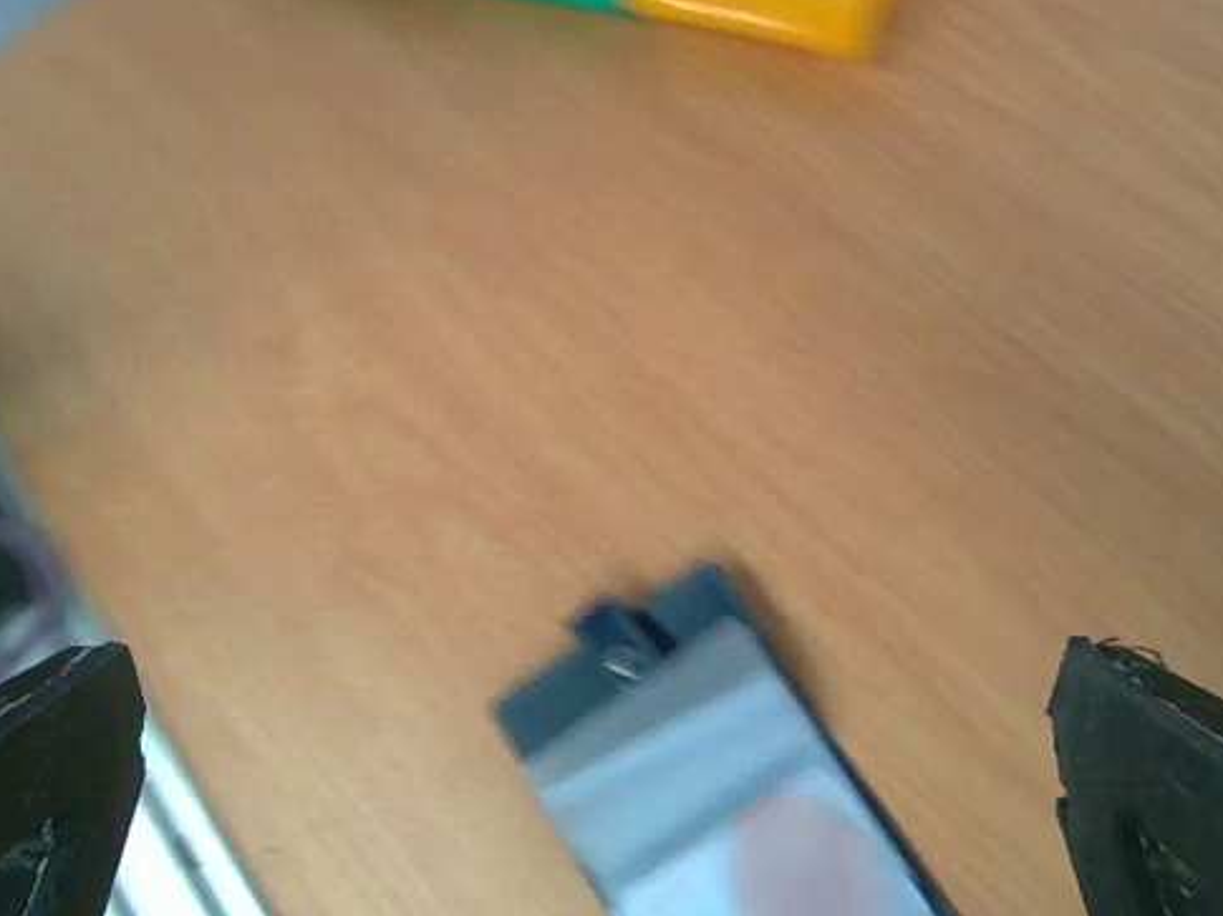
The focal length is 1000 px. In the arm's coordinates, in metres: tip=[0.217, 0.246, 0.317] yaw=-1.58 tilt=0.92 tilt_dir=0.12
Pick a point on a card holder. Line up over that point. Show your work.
Card holder: at (722, 826)
Where the gripper would land: (732, 798)
Offset right in the image ≈ -0.005 m
Offset up in the image ≈ -0.009 m
Image right, in the arm's axes = (cos(yaw), sin(yaw)) = (cos(-1.58), sin(-1.58)) = (-0.009, -1.000)
Image up, in the arm's axes = (-sin(yaw), cos(yaw)) = (1.000, -0.009)
Move = offset right · image right + offset up · image up = -0.005 · (-0.009, -1.000) + (-0.009) · (1.000, -0.009) = (-0.009, 0.005) m
Target = tip + move = (0.217, 0.246) + (-0.009, 0.005) = (0.208, 0.251) m
Distance to move = √((-0.009)² + 0.005²) = 0.010 m
Lined up before the move (within 0.02 m)? 0.010 < 0.02, so yes
